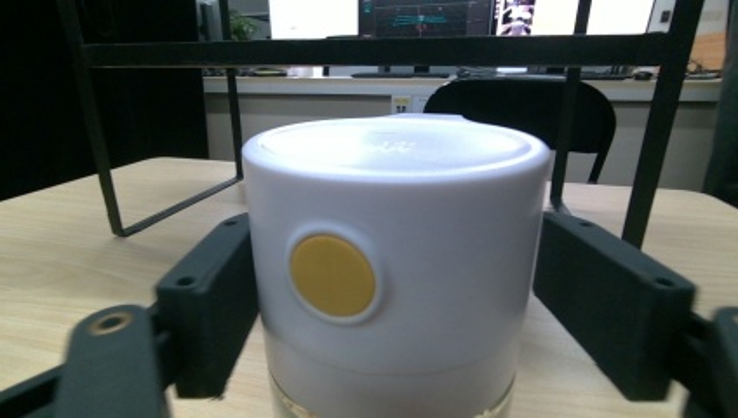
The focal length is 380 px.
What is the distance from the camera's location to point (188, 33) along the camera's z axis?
1387mm

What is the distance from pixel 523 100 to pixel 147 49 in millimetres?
684

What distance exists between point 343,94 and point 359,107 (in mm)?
74

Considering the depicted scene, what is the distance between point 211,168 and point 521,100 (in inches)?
23.79

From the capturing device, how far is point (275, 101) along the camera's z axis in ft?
4.842

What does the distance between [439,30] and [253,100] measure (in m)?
0.904

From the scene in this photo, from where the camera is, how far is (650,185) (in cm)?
15.9

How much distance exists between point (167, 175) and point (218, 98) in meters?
1.085

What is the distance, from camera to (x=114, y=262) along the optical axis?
313 mm

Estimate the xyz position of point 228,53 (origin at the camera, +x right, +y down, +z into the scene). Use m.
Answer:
(-0.099, -0.111, 0.269)

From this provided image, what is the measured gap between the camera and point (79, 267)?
0.304 m

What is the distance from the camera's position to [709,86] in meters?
1.107

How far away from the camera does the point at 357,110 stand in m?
1.385

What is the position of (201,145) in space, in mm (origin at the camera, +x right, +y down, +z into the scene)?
(-662, -251, 1498)

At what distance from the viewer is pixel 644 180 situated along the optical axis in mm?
160

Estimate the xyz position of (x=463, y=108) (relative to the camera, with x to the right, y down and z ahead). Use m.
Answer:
(0.200, -0.209, 0.792)

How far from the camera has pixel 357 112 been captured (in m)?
1.387
